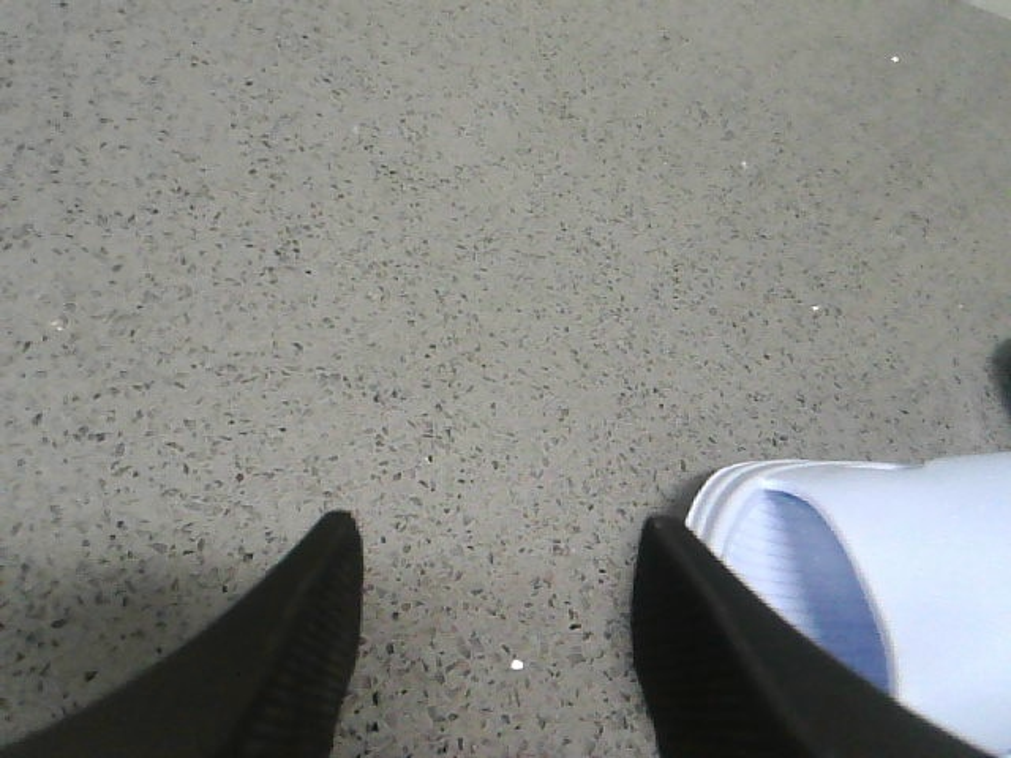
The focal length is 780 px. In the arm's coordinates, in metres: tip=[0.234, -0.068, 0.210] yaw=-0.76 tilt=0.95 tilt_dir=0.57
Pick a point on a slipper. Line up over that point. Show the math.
Slipper: at (885, 585)
Spot straight below the gripper: (363, 674)
Error right in the picture: about 0.130 m
Error up in the picture: about 0.026 m
Picture right, in the arm's axes = (cos(yaw), sin(yaw)) = (cos(-0.76), sin(-0.76)) = (0.725, -0.689)
Picture up, in the arm's axes = (-sin(yaw), cos(yaw)) = (0.689, 0.725)
Move = error right * picture right + error up * picture up = 0.130 * (0.725, -0.689) + 0.026 * (0.689, 0.725) = (0.112, -0.071) m
Goal = tip + move = (0.234, -0.068) + (0.112, -0.071) = (0.346, -0.139) m
Length of the move = sqrt(0.112^2 + (-0.071)^2) = 0.133 m
Lined up to begin with (within 0.02 m)? 0.133 >= 0.02, so no
